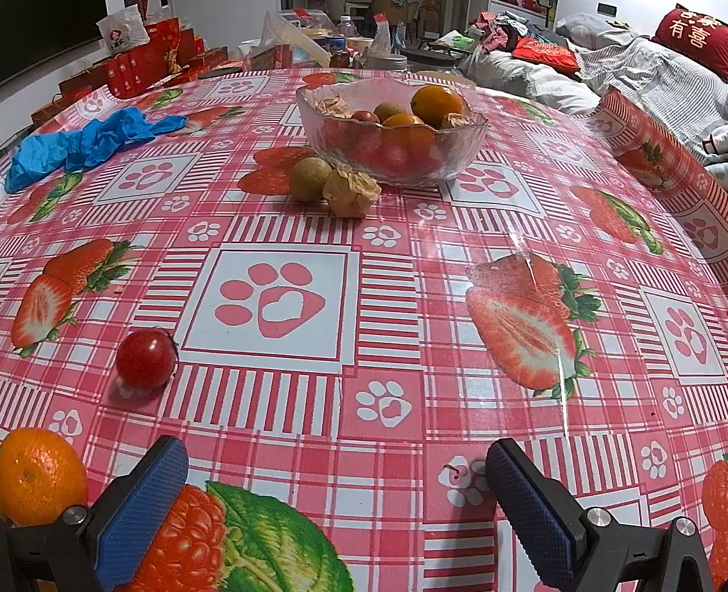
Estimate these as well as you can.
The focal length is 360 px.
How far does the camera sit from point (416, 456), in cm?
Looks like 11.0 centimetres.
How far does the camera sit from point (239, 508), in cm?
Looks like 9.3 centimetres.
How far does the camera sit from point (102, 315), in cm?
Looks like 14.0 centimetres.
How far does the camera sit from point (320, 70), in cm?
Looks like 42.4 centimetres.
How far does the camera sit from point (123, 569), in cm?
Looks like 5.1 centimetres.
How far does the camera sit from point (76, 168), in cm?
Looks like 25.8 centimetres.
